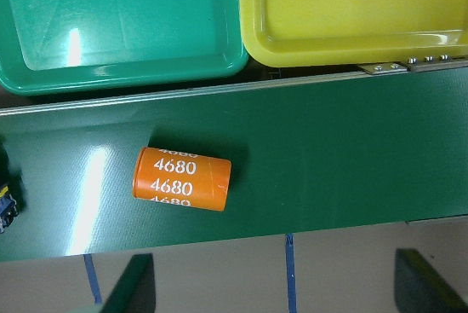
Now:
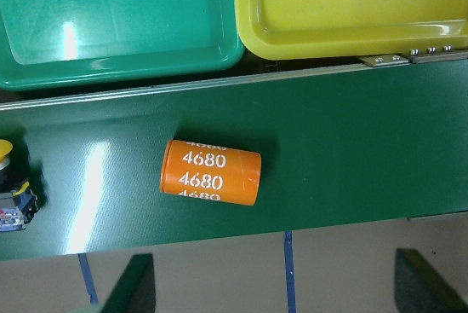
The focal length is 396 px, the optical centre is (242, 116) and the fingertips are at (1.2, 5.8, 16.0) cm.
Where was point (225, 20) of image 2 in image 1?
[229, 28]
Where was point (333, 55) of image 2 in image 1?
[335, 63]
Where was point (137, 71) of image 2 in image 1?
[141, 77]
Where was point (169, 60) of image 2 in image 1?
[174, 67]
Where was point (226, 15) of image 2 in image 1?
[231, 23]
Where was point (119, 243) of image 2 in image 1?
[111, 245]
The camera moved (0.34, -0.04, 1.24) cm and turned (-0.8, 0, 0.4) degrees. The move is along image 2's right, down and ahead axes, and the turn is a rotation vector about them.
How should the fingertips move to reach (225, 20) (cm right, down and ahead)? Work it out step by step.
Same point in image 1: (229, 28)
Lens distortion: small
With the camera's turn undone = (229, 28) rotated by (0.8, 0, -0.4) degrees = (228, 22)
Parallax in x = 228 − 225 = 3 px, too small to triangulate
Depth by eye ≈ 37.8 cm
Right of the camera = (x − centre x) × depth / focal length = (225 − 242) × 37.8 / 396 = -1.6 cm
Down from the camera = (y − centre y) × depth / focal length = (20 − 116) × 37.8 / 396 = -9.2 cm
Offset = (right, down, depth) − fingertips = (-1.6, -9.2, 37.8) − (1.2, 5.8, 16.0) = (-2.8, -15.0, 21.8) cm
Between the fingers? no
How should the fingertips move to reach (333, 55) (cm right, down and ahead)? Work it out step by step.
Same point in image 1: (335, 63)
Lens distortion: small
With the camera's turn undone = (335, 63) rotated by (0.8, 0, -0.4) degrees = (335, 57)
Parallax in x = 335 − 333 = 2 px, too small to triangulate
Depth by eye ≈ 37.0 cm
Right of the camera = (x − centre x) × depth / focal length = (333 − 242) × 37.0 / 396 = 8.5 cm
Down from the camera = (y − centre y) × depth / focal length = (55 − 116) × 37.0 / 396 = -5.7 cm
Offset = (right, down, depth) − fingertips = (8.5, -5.7, 37.0) − (1.2, 5.8, 16.0) = (7.3, -11.5, 21.0) cm
Between the fingers? no
